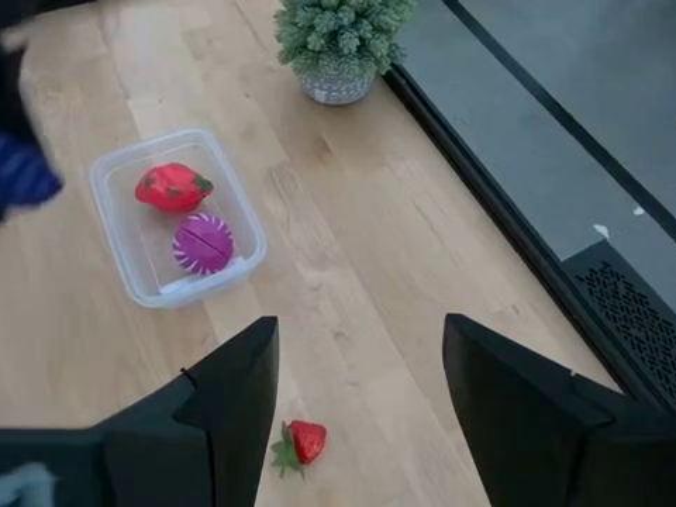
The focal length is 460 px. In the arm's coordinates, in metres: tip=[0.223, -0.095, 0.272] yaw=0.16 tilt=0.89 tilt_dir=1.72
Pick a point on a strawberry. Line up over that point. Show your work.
Strawberry: pixel (303, 442)
Going straight down, the gripper lands at: (324, 466)
Error right in the picture ≈ -0.017 m
Error up in the picture ≈ 0.014 m
Picture right, in the arm's axes = (cos(yaw), sin(yaw)) = (cos(0.16), sin(0.16)) = (0.987, 0.159)
Picture up, in the arm's axes = (-sin(yaw), cos(yaw)) = (-0.159, 0.987)
Move = error right × picture right + error up × picture up = -0.017 × (0.987, 0.159) + 0.014 × (-0.159, 0.987) = (-0.019, 0.011) m
New position = tip + move = (0.223, -0.095) + (-0.019, 0.011) = (0.204, -0.084) m
Distance to move = √((-0.019)² + 0.011²) = 0.022 m
Already lined up (within 0.02 m)? 0.022 ≥ 0.02, so no
